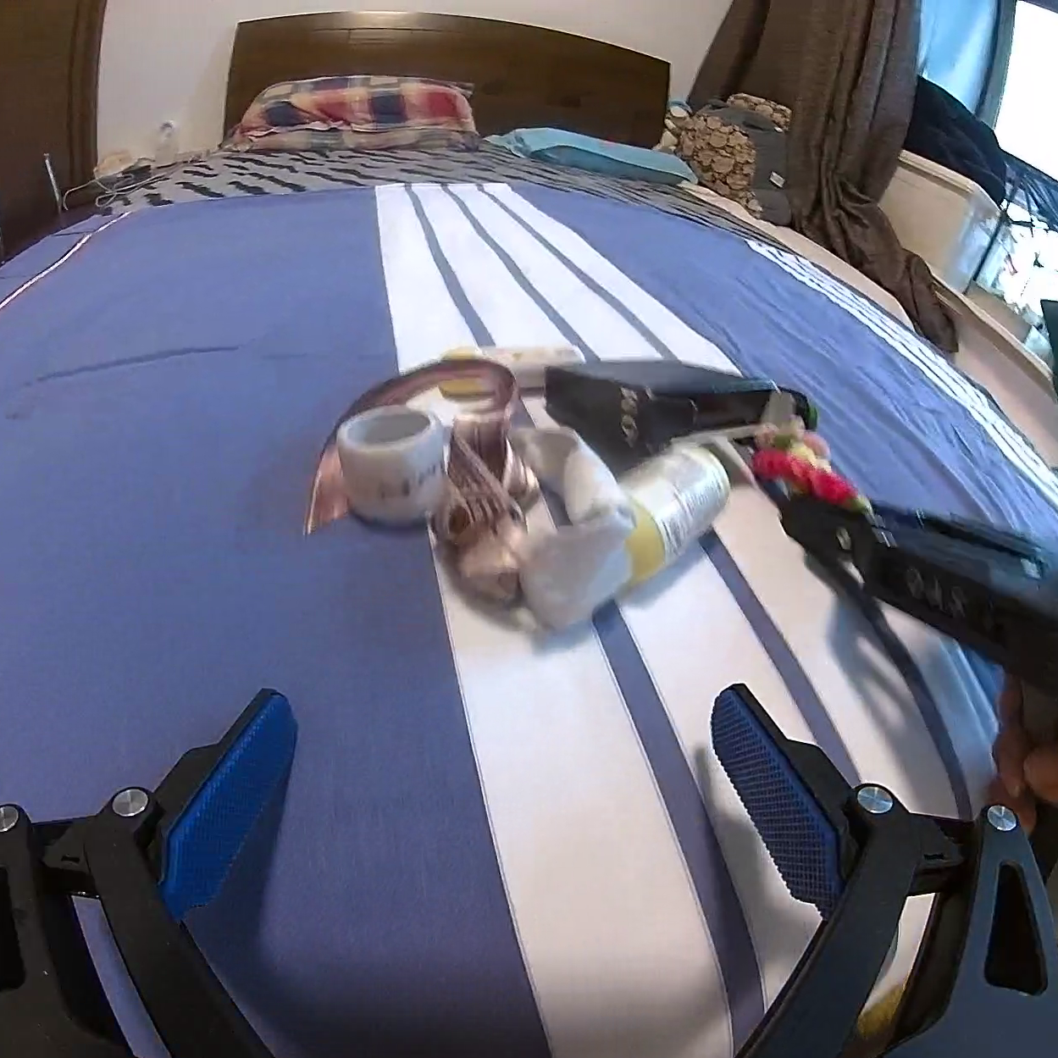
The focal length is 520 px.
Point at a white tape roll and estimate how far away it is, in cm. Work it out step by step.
Location: (390, 449)
Opposite edges: (341, 464), (445, 464)
Span in pixels = 445 - 341 = 104 px
Physical span ≈ 3.2 cm
Distance from the camera = focal length * physical span / span in pixels = 520 * 3.2 / 104 = 16.0 cm
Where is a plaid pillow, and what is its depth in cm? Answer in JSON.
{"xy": [418, 120], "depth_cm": 99.1}
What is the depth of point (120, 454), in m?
0.17
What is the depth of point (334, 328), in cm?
25.8
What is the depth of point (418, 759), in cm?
11.5
